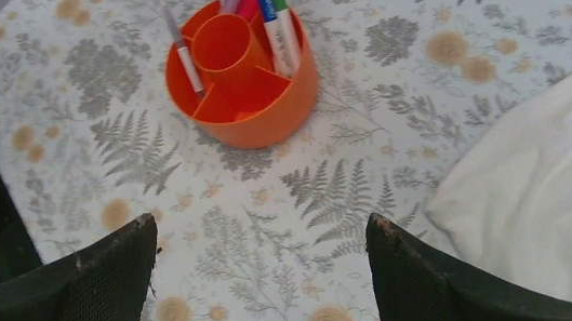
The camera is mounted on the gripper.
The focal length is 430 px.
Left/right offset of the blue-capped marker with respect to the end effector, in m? 0.019 m to the right
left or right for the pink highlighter left
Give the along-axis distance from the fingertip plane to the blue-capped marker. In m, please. about 0.267 m
